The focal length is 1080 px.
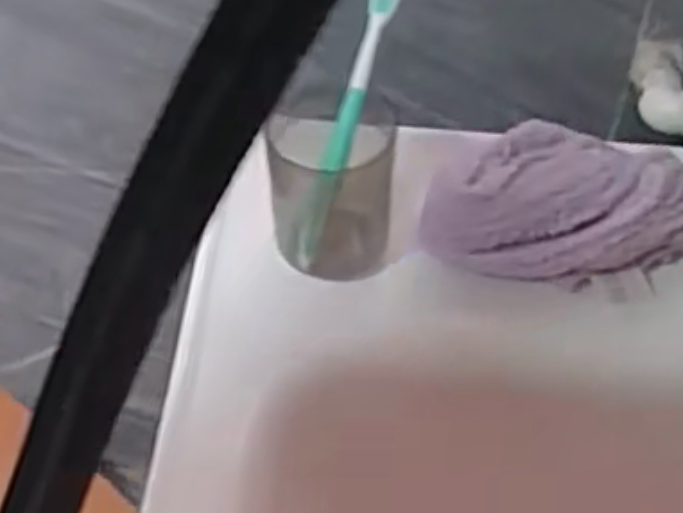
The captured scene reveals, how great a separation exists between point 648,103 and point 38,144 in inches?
23.11

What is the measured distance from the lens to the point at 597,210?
2.073 ft

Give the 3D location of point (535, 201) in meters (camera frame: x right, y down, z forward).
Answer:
(0.113, -0.032, 0.628)

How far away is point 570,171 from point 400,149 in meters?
0.157

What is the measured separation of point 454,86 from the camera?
0.979m

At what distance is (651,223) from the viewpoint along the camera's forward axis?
24.92 inches

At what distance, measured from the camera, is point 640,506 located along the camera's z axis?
63.5cm

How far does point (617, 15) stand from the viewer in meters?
0.881

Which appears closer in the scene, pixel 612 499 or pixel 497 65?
pixel 612 499

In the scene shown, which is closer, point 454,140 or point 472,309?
point 472,309

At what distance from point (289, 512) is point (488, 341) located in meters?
0.161

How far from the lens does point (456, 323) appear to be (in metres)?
0.665

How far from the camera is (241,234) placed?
0.663m

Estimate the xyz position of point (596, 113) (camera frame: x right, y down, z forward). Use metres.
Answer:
(0.230, -0.129, 0.967)

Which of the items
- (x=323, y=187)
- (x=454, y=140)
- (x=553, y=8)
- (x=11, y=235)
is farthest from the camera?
(x=11, y=235)

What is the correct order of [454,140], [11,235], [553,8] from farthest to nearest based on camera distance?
[11,235]
[553,8]
[454,140]

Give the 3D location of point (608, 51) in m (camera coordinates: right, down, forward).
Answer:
(0.228, -0.175, 0.913)

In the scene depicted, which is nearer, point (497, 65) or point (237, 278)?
point (237, 278)

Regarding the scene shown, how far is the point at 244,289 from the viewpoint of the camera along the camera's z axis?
0.668m

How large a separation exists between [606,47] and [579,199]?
1.067 feet

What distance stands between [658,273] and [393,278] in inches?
6.55

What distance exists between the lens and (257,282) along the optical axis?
67.0 cm

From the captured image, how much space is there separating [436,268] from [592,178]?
0.108 metres
